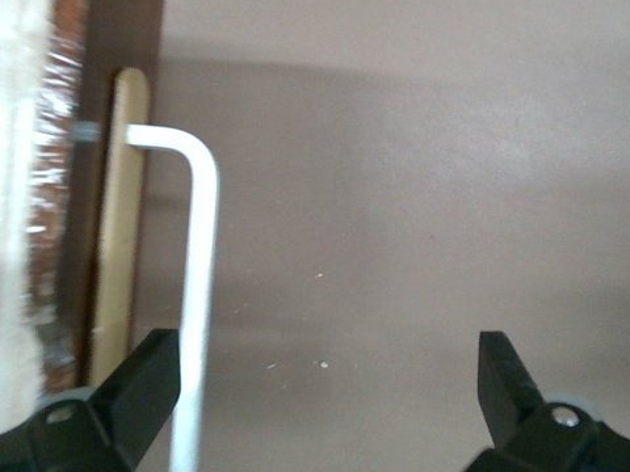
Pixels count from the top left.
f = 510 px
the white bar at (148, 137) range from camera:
0.176 metres.
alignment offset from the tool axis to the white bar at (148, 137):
0.063 metres left; 0.071 metres up.
